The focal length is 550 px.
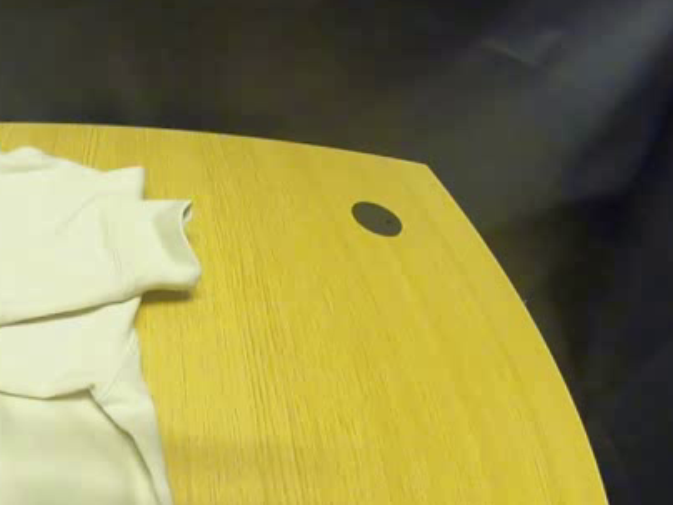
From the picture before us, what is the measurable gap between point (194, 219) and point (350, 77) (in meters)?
0.296

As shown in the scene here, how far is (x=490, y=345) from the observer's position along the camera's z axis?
477mm

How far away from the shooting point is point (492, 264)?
1.962 feet

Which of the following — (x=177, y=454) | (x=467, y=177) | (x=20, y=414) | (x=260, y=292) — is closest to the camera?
(x=20, y=414)

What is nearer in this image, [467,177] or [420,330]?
[420,330]

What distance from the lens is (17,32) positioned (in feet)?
1.435

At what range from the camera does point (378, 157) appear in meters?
0.714

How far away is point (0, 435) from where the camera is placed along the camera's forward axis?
22.3 cm

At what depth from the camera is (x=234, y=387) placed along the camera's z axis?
330 millimetres

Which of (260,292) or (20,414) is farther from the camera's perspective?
(260,292)

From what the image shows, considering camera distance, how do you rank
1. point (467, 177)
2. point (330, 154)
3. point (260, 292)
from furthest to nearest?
point (467, 177) > point (330, 154) > point (260, 292)

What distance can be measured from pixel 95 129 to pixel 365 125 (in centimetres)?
33.2

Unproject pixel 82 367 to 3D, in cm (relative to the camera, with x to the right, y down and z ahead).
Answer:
(-14.5, 7.6, 27.6)

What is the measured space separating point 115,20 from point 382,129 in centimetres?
35.5

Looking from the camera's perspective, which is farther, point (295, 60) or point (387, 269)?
point (295, 60)

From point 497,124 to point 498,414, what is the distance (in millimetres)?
459

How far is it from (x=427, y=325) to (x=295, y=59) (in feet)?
1.142

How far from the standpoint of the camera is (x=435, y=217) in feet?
2.078

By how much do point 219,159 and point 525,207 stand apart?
1.608 feet

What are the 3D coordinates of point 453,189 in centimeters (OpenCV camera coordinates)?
(18.0, -10.5, 77.5)

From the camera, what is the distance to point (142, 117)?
569 millimetres

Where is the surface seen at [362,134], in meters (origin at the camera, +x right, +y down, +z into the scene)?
(0.044, -0.169, 0.684)

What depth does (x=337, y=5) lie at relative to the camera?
1.761ft
